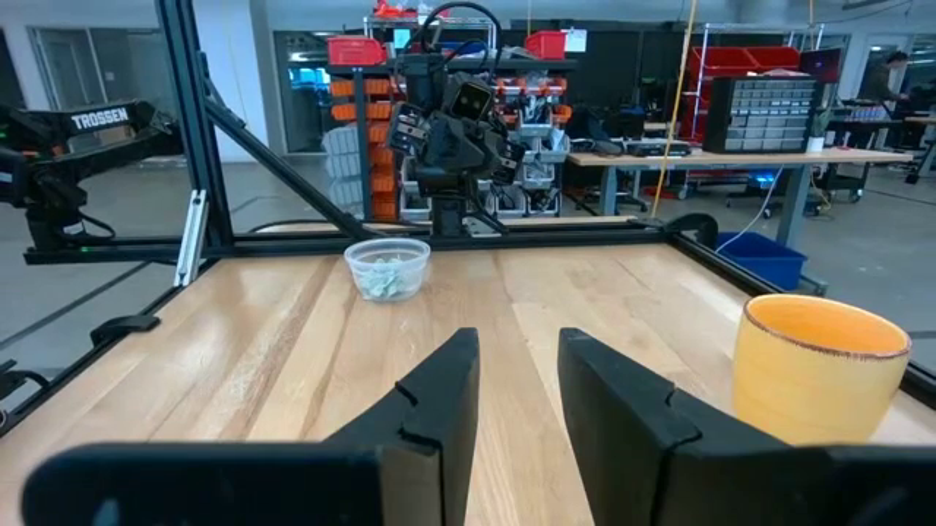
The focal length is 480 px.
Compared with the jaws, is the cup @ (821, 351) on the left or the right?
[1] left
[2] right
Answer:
2
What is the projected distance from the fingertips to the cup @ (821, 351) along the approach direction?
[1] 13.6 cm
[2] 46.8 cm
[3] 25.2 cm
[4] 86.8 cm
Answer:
1
